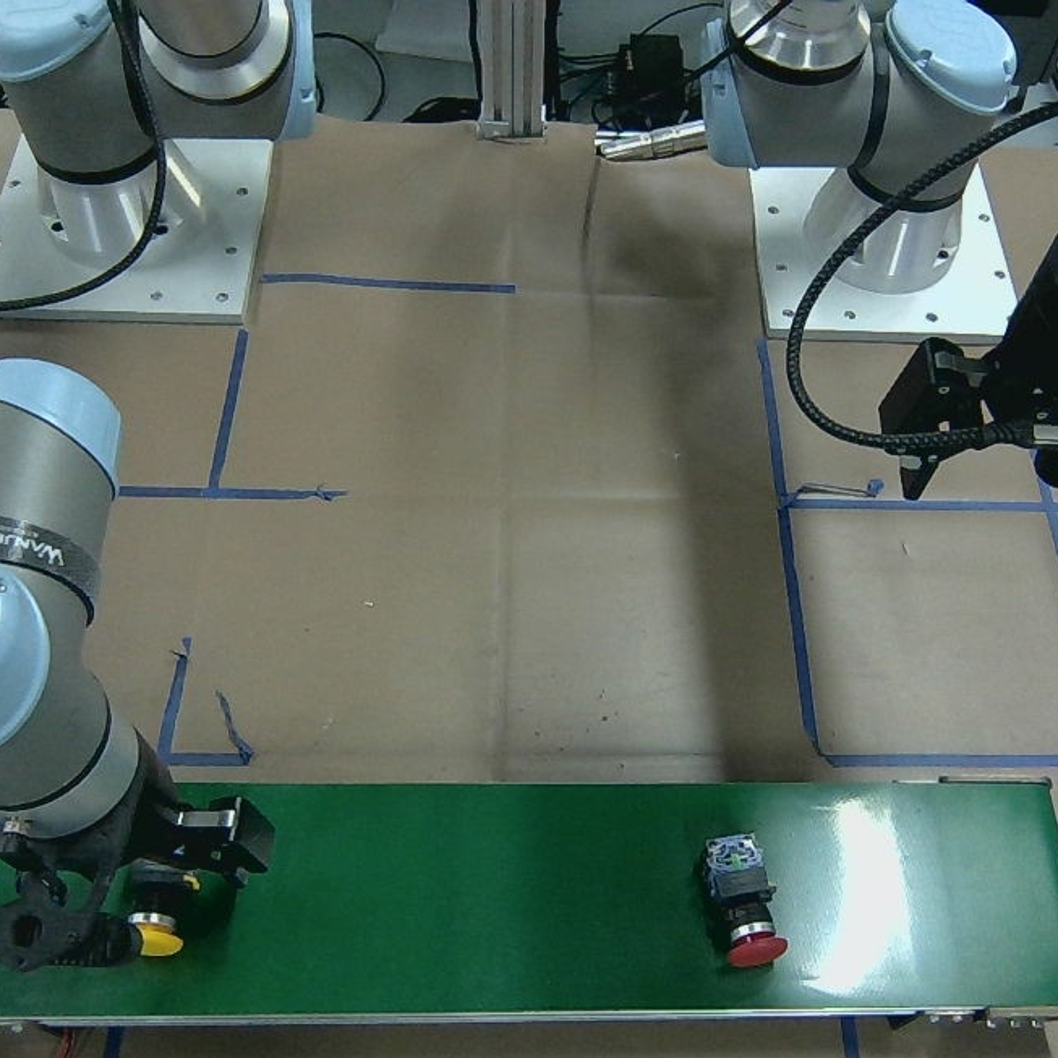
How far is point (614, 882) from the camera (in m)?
0.746
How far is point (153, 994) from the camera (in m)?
0.693
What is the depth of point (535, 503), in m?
0.972
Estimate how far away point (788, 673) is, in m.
0.904
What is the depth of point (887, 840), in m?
0.769
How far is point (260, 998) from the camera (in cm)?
69.3
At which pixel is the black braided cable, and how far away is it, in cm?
(859, 226), 106.4 cm
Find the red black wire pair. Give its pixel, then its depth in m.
(67, 1039), 0.733 m
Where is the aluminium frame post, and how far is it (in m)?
(514, 33), 1.090 m
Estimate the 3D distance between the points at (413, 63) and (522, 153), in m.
1.313
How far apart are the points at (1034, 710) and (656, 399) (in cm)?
42.2
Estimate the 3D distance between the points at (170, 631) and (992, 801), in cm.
63.4
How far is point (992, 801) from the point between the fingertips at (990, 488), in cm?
27.1
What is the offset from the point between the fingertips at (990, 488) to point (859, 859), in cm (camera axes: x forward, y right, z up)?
15.0, -3.6, -23.7
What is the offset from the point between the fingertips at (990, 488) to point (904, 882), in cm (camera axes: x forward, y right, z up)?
14.0, -0.8, -25.0
